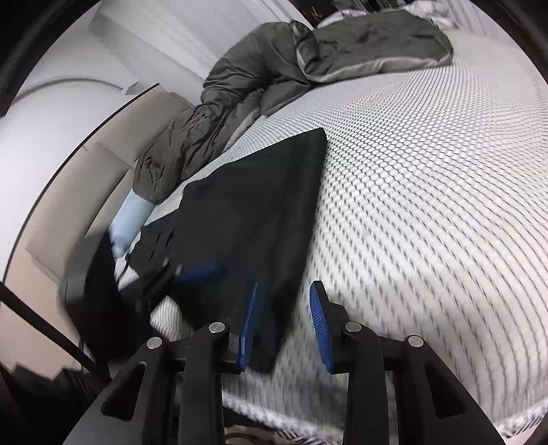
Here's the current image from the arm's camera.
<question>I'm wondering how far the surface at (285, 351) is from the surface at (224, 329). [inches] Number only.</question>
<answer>3.0</answer>
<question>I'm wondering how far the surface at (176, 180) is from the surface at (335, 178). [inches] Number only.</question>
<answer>30.2</answer>
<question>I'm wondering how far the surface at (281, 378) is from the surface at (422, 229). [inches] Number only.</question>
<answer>5.4</answer>
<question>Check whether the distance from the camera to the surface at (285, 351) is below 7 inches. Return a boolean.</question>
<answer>true</answer>
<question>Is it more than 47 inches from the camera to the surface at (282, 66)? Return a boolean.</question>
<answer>false</answer>
